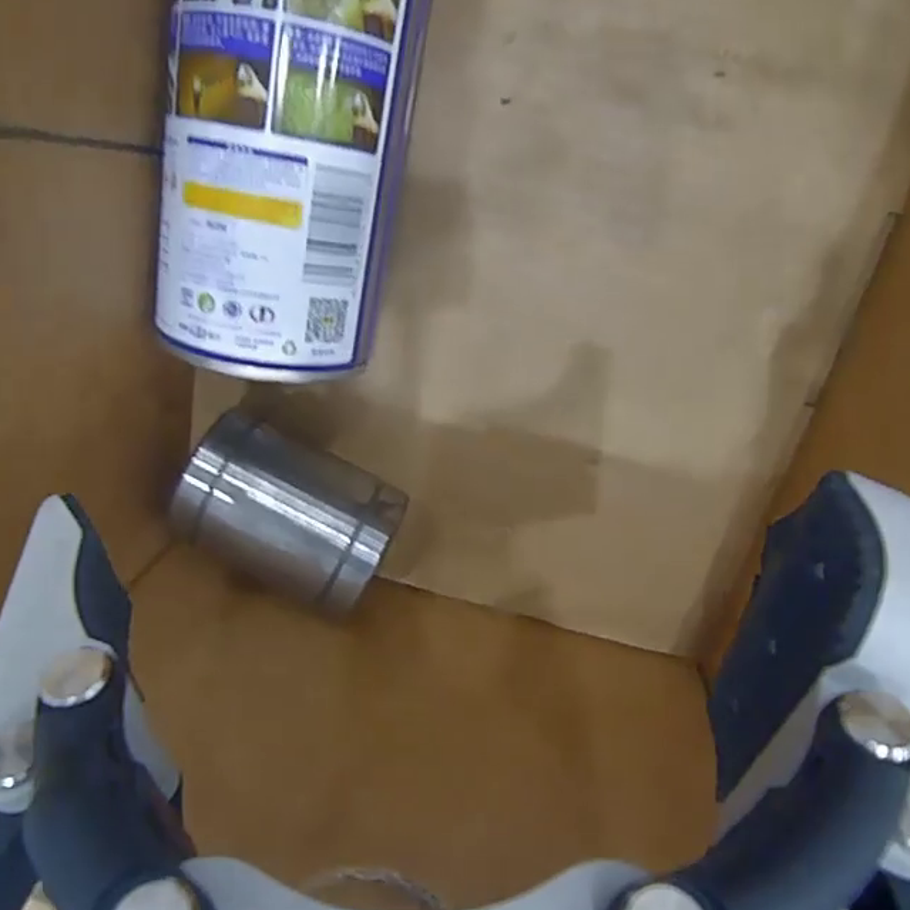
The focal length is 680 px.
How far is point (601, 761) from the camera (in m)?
0.22
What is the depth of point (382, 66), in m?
0.16
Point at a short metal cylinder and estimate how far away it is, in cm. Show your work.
Location: (286, 531)
Opposite edges: (189, 462), (382, 562)
Size in pixels = √((382 - 189)² + (562 - 462)²) = 217 px
Physical size ≈ 6.9 cm
Distance from the camera = focal length × physical size / size in pixels = 680 × 6.9 / 217 = 21.6 cm
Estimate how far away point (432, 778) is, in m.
0.19
